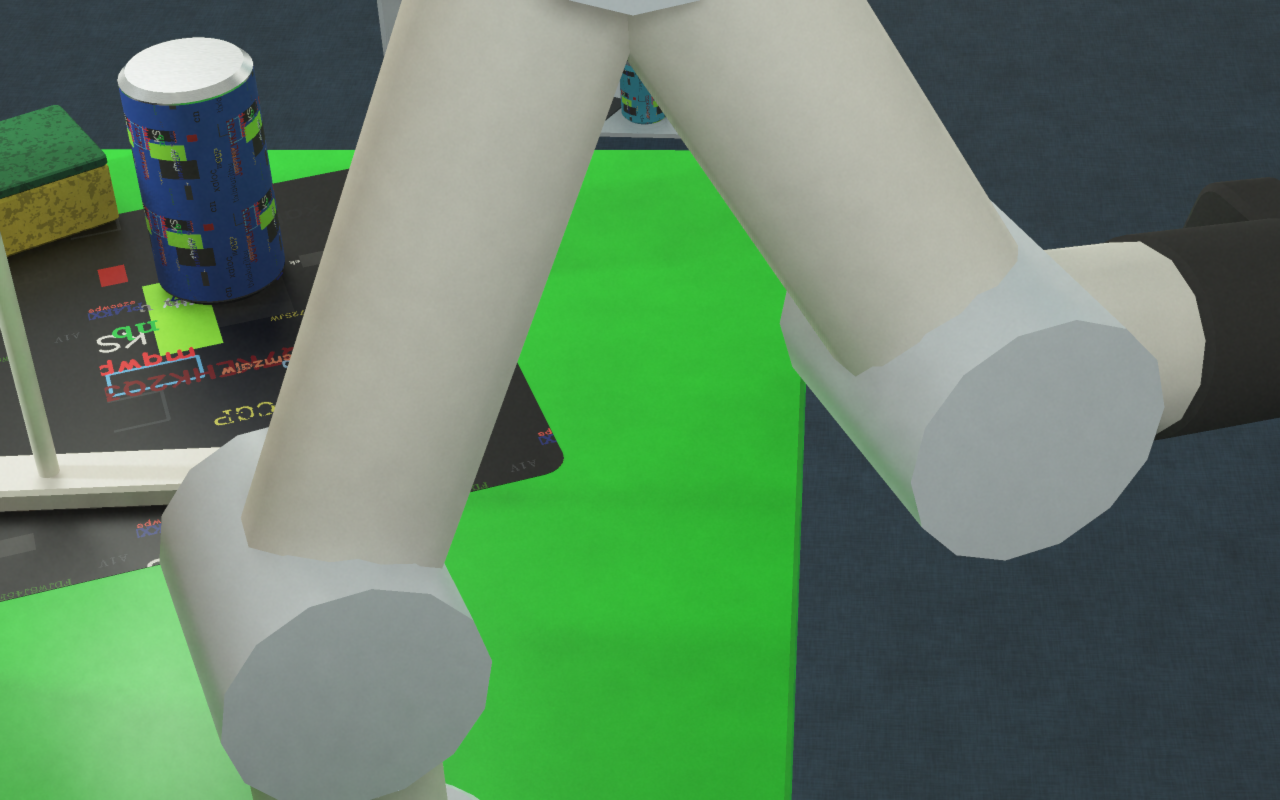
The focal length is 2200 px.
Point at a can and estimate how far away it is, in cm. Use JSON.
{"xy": [203, 169], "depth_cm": 107.7}
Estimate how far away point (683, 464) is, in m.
1.002
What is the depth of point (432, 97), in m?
0.584
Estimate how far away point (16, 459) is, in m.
1.007
